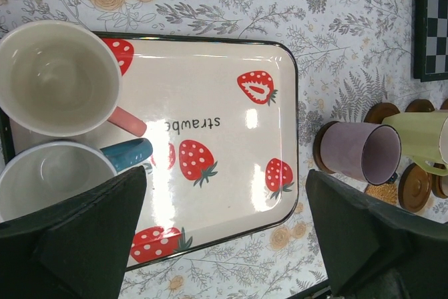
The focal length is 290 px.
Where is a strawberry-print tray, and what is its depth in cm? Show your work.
Pixel: (210, 88)
Edges: (195, 38), (221, 241)
Size in the image = sqrt((221 - 195)^2 + (241 - 38)^2) = 205 px
Actual size ≈ 26.7 cm
Depth = focal length * actual size / size in the image = 290 * 26.7 / 205 = 37.8 cm
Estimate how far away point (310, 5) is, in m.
0.44
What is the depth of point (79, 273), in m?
0.08
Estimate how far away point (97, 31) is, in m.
0.30
